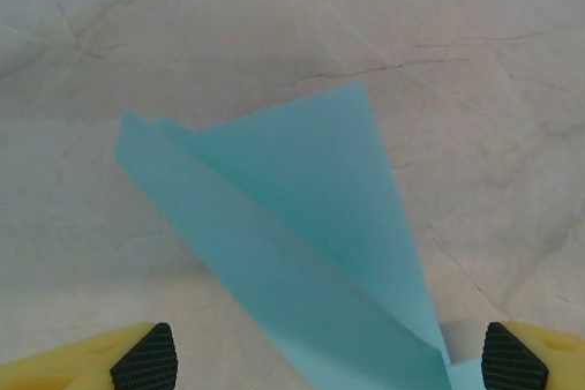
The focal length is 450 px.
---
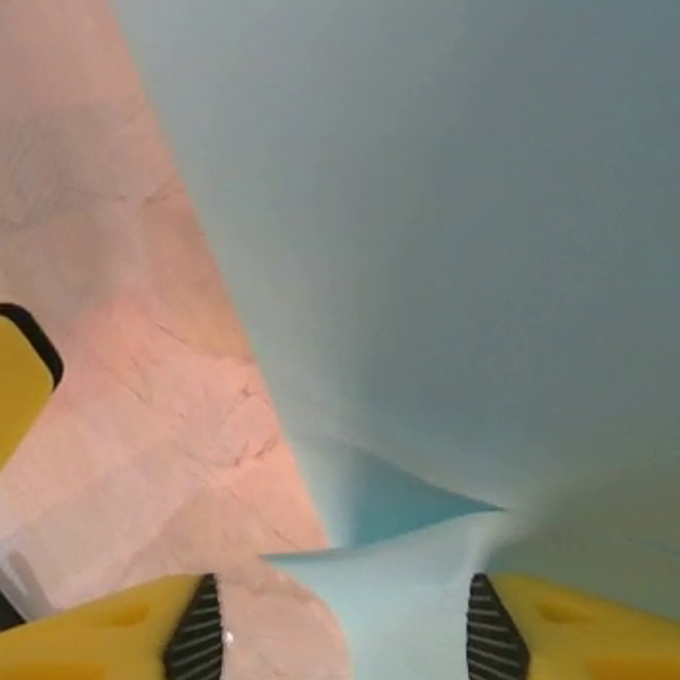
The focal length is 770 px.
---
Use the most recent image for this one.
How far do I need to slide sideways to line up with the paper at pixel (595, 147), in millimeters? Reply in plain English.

19 millimeters to the right, roughly.

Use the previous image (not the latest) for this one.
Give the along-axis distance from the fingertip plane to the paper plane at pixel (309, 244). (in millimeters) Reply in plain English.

About 63 millimeters.

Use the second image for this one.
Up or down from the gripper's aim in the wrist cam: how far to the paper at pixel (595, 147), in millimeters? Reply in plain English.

Nudge it 58 millimeters up.

